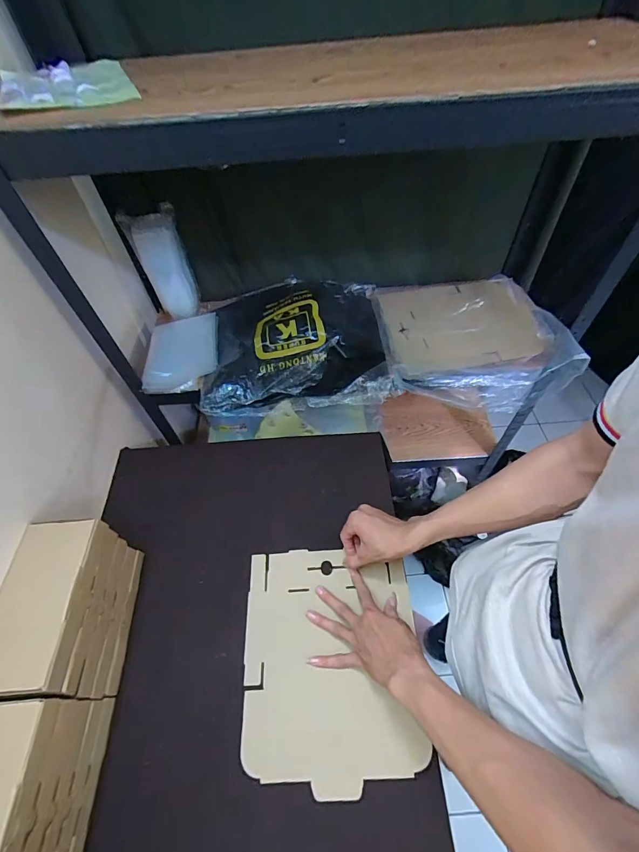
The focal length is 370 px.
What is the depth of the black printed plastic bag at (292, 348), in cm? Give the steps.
Opposite edges: (202, 383), (386, 354)
Actual span ≈ 40.8 cm
Span in the image = √((386 - 202)² + (383 - 354)²) = 186 px
Depth = focal length · actual span / span in the image = 370 · 40.8 / 186 = 81.2 cm
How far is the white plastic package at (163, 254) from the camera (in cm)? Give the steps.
Opposite edges: (145, 214), (177, 319)
Actual span ≈ 24.2 cm
Span in the image = √((177 - 145)² + (319 - 214)²) = 110 px
Depth = focal length · actual span / span in the image = 370 · 24.2 / 110 = 81.4 cm
